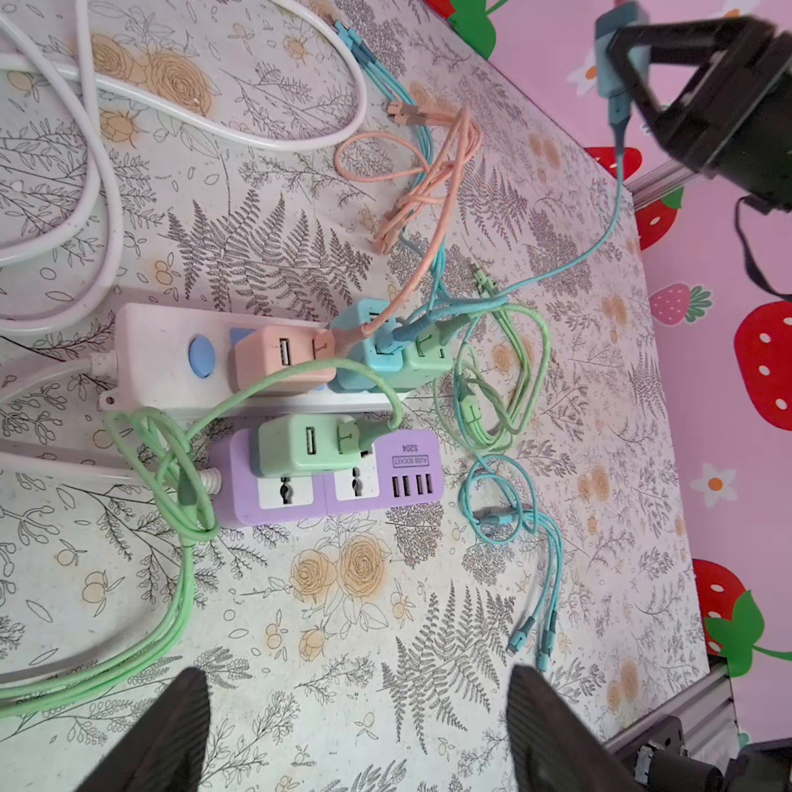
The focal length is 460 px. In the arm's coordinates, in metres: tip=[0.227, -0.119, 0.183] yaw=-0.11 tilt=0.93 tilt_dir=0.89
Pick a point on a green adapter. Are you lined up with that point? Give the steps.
Green adapter: pixel (292, 447)
Going straight down, the gripper lands at: (160, 624)
Gap right in the image ~ 0.036 m
Gap up in the image ~ 0.073 m
Image right, in the arm's axes = (cos(yaw), sin(yaw)) = (cos(-0.11), sin(-0.11)) = (0.994, -0.110)
Image up, in the arm's axes = (-sin(yaw), cos(yaw)) = (0.110, 0.994)
Move = gap right * image right + gap up * image up = 0.036 * (0.994, -0.110) + 0.073 * (0.110, 0.994) = (0.044, 0.069) m
New position = tip + move = (0.227, -0.119) + (0.044, 0.069) = (0.271, -0.050) m
Distance to move = sqrt(0.044**2 + 0.069**2) = 0.082 m
Lined up (within 0.02 m)? 0.082 >= 0.02, so no
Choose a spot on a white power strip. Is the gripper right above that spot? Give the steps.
White power strip: pixel (157, 346)
Going straight down, the gripper lands at: (160, 624)
Gap right in the image ~ -0.019 m
Gap up in the image ~ 0.123 m
Image right, in the arm's axes = (cos(yaw), sin(yaw)) = (cos(-0.11), sin(-0.11)) = (0.994, -0.110)
Image up, in the arm's axes = (-sin(yaw), cos(yaw)) = (0.110, 0.994)
Move = gap right * image right + gap up * image up = -0.019 * (0.994, -0.110) + 0.123 * (0.110, 0.994) = (-0.005, 0.124) m
New position = tip + move = (0.227, -0.119) + (-0.005, 0.124) = (0.222, 0.005) m
Distance to move = sqrt((-0.005)**2 + 0.124**2) = 0.124 m
Lined up (within 0.02 m)? 0.124 >= 0.02, so no
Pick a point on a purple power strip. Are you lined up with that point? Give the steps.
Purple power strip: pixel (406, 481)
Going straight down, the gripper lands at: (160, 624)
Gap right in the image ~ 0.148 m
Gap up in the image ~ 0.076 m
Image right, in the arm's axes = (cos(yaw), sin(yaw)) = (cos(-0.11), sin(-0.11)) = (0.994, -0.110)
Image up, in the arm's axes = (-sin(yaw), cos(yaw)) = (0.110, 0.994)
Move = gap right * image right + gap up * image up = 0.148 * (0.994, -0.110) + 0.076 * (0.110, 0.994) = (0.155, 0.059) m
New position = tip + move = (0.227, -0.119) + (0.155, 0.059) = (0.382, -0.060) m
Distance to move = sqrt(0.155**2 + 0.059**2) = 0.166 m
Lined up (within 0.02 m)? 0.166 >= 0.02, so no
